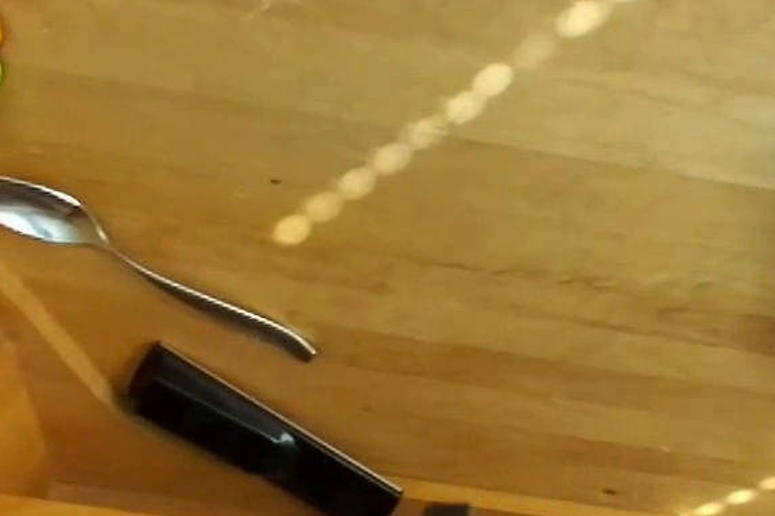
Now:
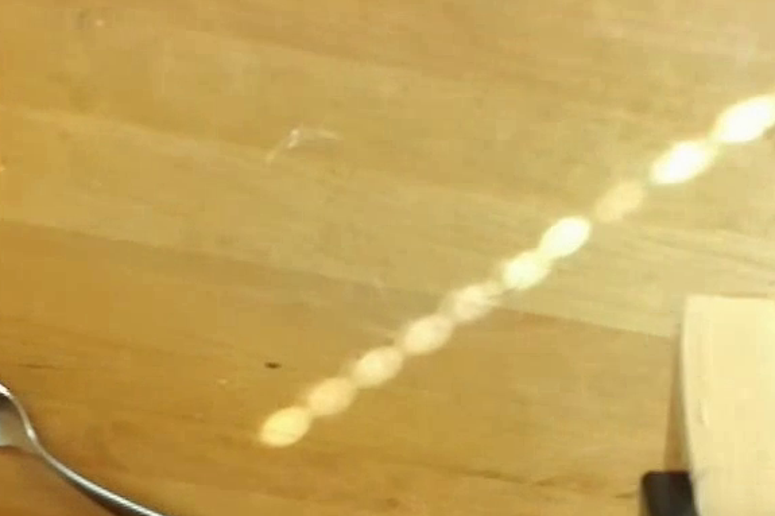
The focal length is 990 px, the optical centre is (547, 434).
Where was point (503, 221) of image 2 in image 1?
[440, 67]
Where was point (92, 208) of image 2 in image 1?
[119, 61]
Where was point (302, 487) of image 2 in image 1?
[310, 274]
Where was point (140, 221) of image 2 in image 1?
[158, 71]
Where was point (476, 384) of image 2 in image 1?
[434, 196]
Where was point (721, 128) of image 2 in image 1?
out of view
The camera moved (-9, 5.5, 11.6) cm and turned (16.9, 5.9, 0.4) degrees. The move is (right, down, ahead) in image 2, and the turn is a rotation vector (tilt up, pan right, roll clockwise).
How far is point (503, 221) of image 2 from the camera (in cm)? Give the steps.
Same point in image 1: (440, 67)
Lens distortion: small
With the camera's turn undone = (440, 67) rotated by (-16.9, -5.9, -0.4) degrees = (343, 373)
Parallax in x = 343 − 503 = -160 px
Pixels from centre = 343 − 547 = -204 px
Depth = (focal length × move right − pixels from centre × move ahead) / parallax = (990 × (-9) − (-204) × 11.6) / (-160) = (-8910 − (-2366.4)) / (-160) = -6543.6 / (-160) = 40.9 cm
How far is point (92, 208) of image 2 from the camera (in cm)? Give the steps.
Same point in image 1: (119, 61)
Lens distortion: small
With the camera's turn undone = (119, 61) rotated by (-16.9, -5.9, -0.4) degrees = (22, 362)
Parallax in y = 362 − 208 = 154 px
Pixels from centre = 362 − 434 = -72 px
Depth = (focal length × move down − pixels from centre × move ahead) / parallax = (990 × 5.5 − (-72) × 11.6) / 154 = (5445 − (-835.2)) / 154 = 6280.2 / 154 = 40.8 cm
